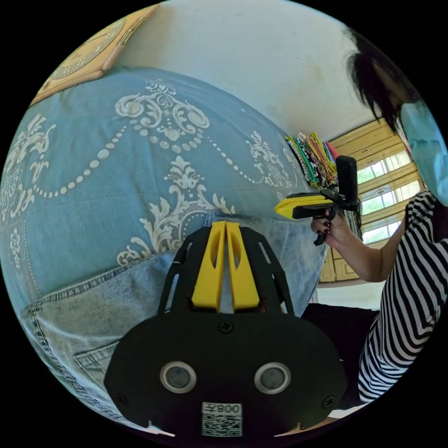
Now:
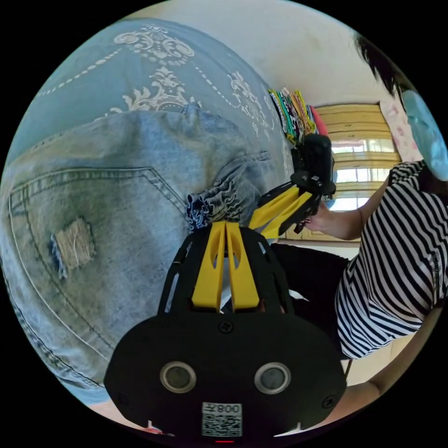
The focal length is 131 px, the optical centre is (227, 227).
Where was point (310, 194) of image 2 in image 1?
moved
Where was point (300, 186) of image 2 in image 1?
moved
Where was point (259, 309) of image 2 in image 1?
on the gripper
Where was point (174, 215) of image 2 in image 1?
hidden
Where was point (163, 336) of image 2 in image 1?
on the gripper
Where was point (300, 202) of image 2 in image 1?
moved
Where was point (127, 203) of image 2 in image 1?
hidden
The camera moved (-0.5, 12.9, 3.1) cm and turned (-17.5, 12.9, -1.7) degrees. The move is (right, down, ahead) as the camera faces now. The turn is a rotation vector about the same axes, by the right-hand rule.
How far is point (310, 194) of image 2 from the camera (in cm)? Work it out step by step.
In image 1: it moved, so can't triangulate
Estimated depth ≈ 17.4 cm
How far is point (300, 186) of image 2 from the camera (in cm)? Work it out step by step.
In image 1: it moved, so can't triangulate
Estimated depth ≈ 19.0 cm
